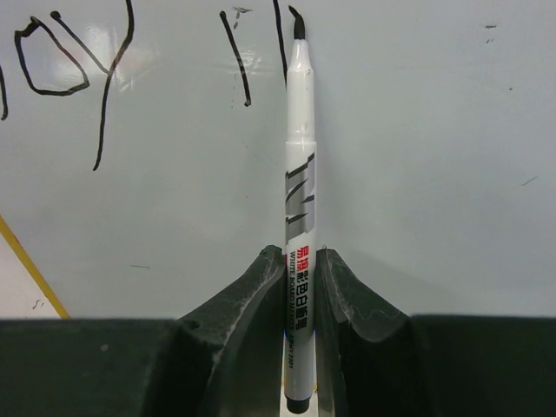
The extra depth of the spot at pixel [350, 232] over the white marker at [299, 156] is 0.045 meters.
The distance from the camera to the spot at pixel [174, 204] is 0.167 meters.
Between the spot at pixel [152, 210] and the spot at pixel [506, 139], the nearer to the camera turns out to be the spot at pixel [506, 139].
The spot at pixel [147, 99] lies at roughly 0.137 meters from the camera.
